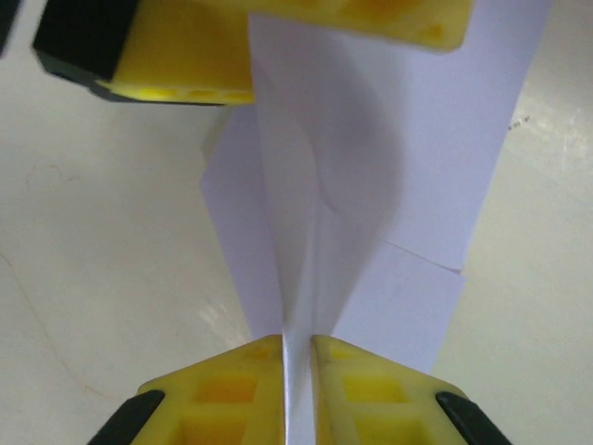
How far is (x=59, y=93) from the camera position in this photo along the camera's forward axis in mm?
188

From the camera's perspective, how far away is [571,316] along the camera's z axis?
0.313 feet

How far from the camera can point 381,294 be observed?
112 millimetres

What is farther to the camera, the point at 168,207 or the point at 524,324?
the point at 168,207

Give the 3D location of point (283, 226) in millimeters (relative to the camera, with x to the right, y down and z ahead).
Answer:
(-4, 1, 124)

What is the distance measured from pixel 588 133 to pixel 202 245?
129 millimetres

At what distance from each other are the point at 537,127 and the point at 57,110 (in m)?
0.212

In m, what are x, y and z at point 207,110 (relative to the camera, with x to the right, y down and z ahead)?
(-0.037, -0.047, 0.152)

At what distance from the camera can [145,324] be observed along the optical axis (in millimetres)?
140

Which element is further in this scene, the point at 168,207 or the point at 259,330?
the point at 168,207

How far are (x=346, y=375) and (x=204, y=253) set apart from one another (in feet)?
0.271

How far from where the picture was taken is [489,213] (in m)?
0.107

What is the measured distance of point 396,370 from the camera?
0.072 metres

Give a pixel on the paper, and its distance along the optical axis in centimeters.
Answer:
[371, 185], 11.9 centimeters

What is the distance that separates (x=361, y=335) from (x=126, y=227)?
10.6cm

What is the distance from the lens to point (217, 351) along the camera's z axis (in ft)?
0.419

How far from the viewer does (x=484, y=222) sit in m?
0.107

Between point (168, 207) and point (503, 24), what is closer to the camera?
point (503, 24)
